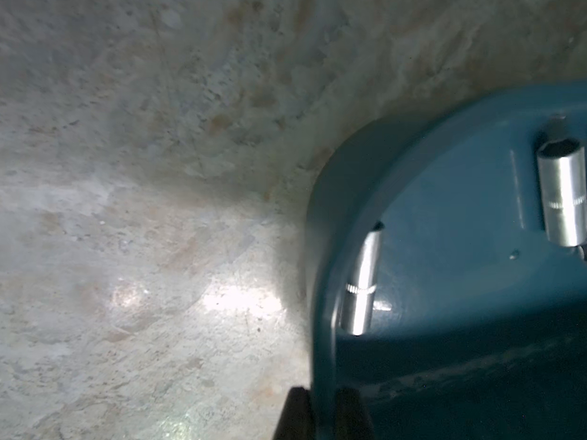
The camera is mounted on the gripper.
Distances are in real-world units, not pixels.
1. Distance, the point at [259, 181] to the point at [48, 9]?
about 7.6 centimeters
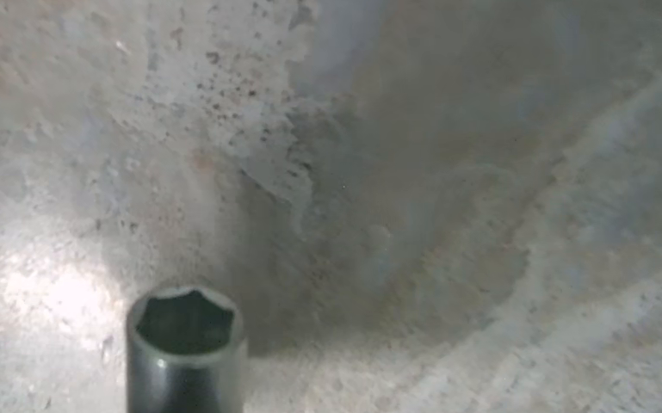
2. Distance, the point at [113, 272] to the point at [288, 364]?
about 3.7 centimeters
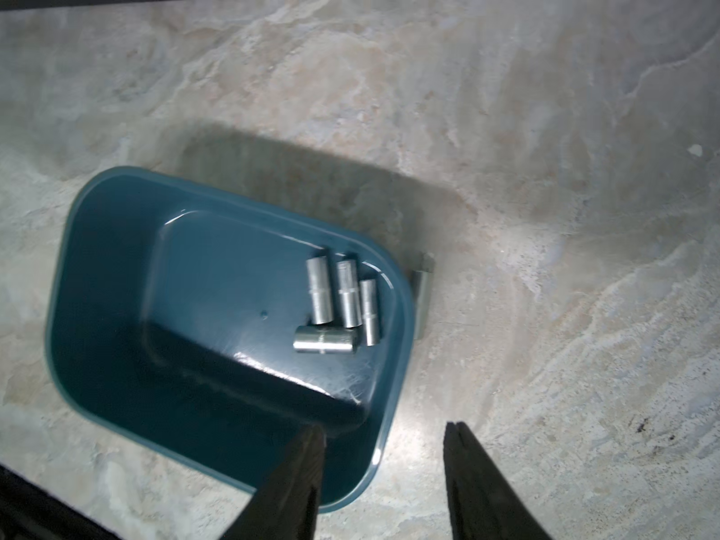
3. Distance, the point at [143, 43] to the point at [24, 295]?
about 24.0 centimeters
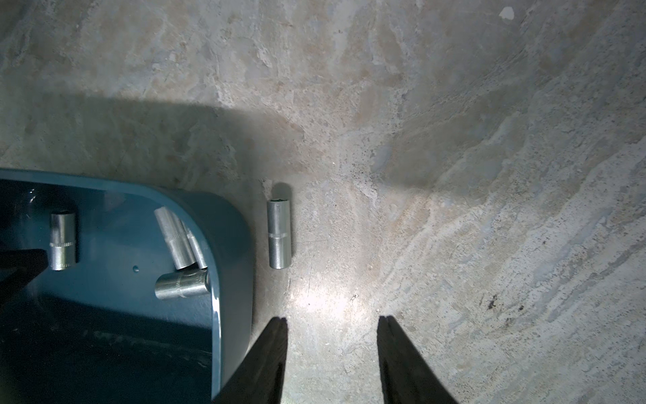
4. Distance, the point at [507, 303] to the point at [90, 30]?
about 36.5 centimeters
